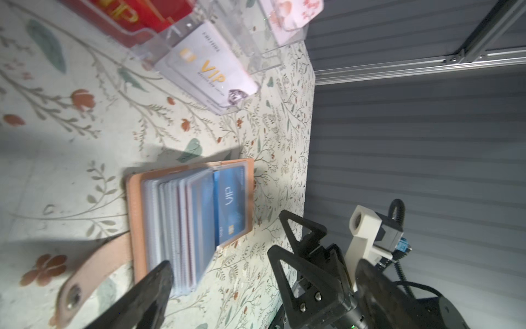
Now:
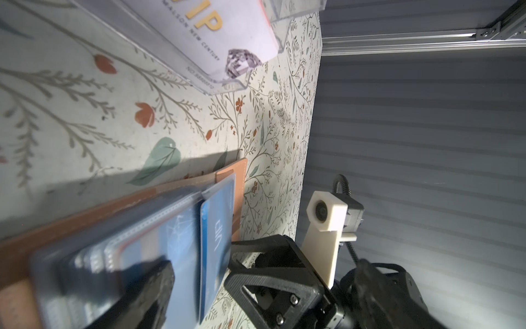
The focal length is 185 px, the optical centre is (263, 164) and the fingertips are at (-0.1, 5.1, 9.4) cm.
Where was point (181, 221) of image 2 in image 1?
[207, 182]
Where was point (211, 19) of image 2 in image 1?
[219, 77]
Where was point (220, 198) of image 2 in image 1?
[229, 173]
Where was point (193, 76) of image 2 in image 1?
[210, 105]
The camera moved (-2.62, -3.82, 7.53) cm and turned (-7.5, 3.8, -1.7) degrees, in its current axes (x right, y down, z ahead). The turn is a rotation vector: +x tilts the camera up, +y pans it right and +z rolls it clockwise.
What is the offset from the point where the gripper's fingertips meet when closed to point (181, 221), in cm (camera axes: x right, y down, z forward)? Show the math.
Same point in image 1: (207, 182)
Lens distortion: small
Without the rotation = (207, 182) rotated by (7.5, -3.8, 1.7) degrees = (193, 156)
Shift in y = 156 − 221 = -65 px
Pixels from centre = 156 − 164 = -8 px
Depth = (focal length × move down − pixels from centre × move ahead) ÷ shift = (185 × (-3.82) − (-8) × 7.53) ÷ (-65) = (-706.7 − (-60.24)) ÷ (-65) = -646.46 ÷ (-65) = 9.9 cm
Right of the camera ≈ -4.4 cm
Down from the camera ≈ 2.9 cm
Offset = (right, down, depth) − fingertips = (-4.4, 2.9, 9.9) − (-0.1, 5.1, 9.4) = (-4.3, -2.2, 0.5) cm
Is that point where the fingertips would close? no
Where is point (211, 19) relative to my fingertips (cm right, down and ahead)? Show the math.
Same point in image 1: (219, 77)
Lens distortion: small, but non-square pixels can throw off triangulation
Estimated depth ≈ 8.3 cm
Right of the camera ≈ -2.3 cm
Down from the camera ≈ -6.1 cm
Offset = (right, down, depth) − fingertips = (-2.3, -6.1, 8.3) − (-0.1, 5.1, 9.4) = (-2.2, -11.2, -1.1) cm
Is that point where the fingertips would close? no
